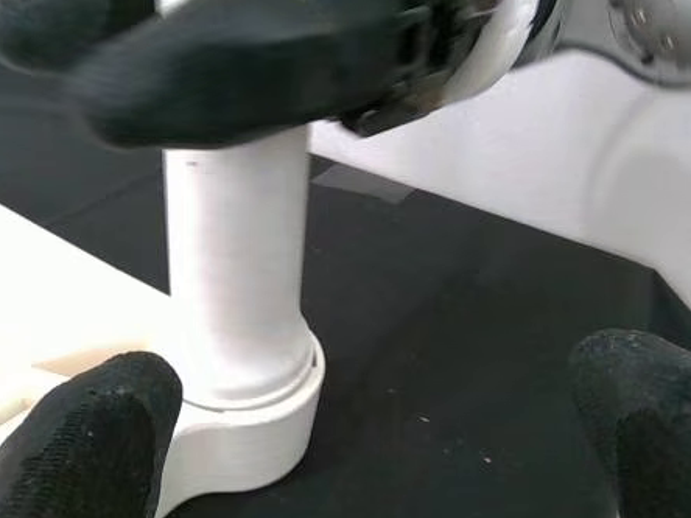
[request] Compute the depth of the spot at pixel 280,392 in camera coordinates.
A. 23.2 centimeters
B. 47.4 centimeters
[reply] A
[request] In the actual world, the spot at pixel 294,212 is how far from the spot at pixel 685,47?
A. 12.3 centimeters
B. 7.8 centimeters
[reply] A
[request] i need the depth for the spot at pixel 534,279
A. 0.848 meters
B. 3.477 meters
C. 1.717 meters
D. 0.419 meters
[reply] D
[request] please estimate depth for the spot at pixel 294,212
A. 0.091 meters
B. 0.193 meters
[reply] B
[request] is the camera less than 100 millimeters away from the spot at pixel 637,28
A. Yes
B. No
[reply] B
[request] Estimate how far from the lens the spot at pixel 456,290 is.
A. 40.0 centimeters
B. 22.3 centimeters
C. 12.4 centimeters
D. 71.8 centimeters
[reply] A
